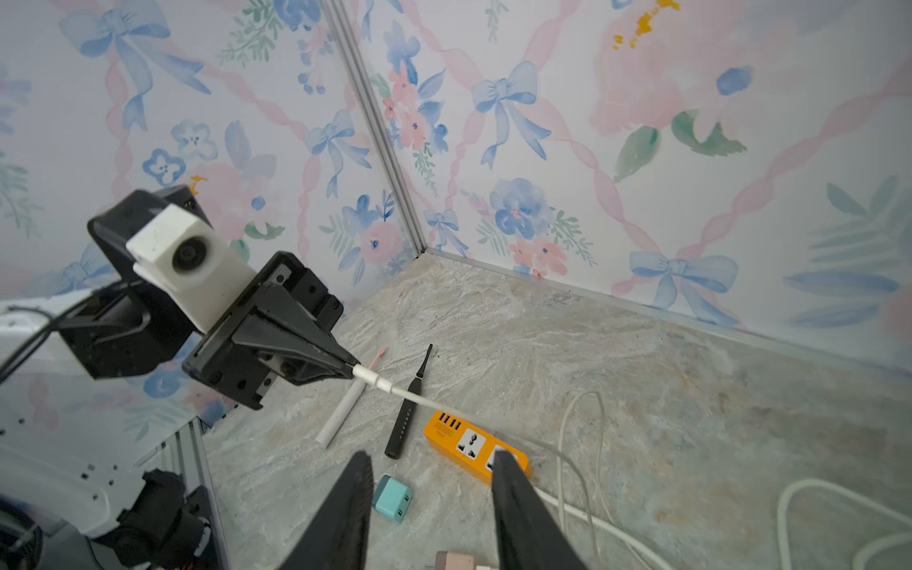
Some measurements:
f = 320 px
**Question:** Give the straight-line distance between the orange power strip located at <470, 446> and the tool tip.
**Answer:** That's about 15.8 inches.

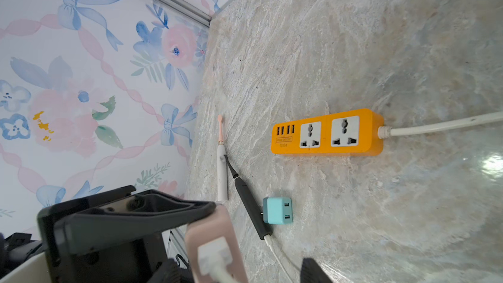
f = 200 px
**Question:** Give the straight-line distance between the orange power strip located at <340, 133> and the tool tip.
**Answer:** That's about 8.5 inches.

